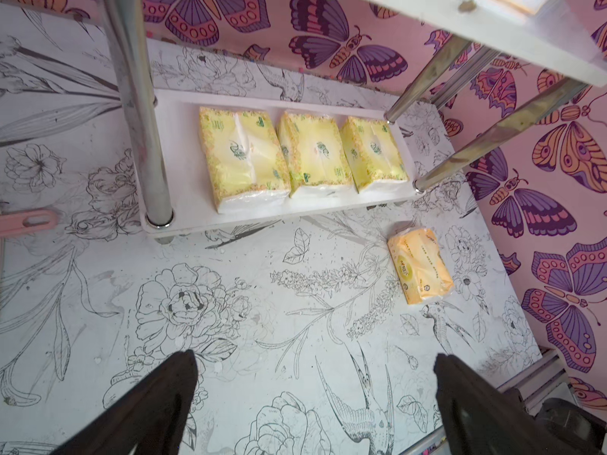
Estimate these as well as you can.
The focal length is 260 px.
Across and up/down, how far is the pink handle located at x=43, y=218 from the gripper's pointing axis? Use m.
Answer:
Left: 0.322 meters, then down: 0.044 meters
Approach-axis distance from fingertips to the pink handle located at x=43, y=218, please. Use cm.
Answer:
20.8 centimeters
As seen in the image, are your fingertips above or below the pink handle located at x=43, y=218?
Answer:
Below
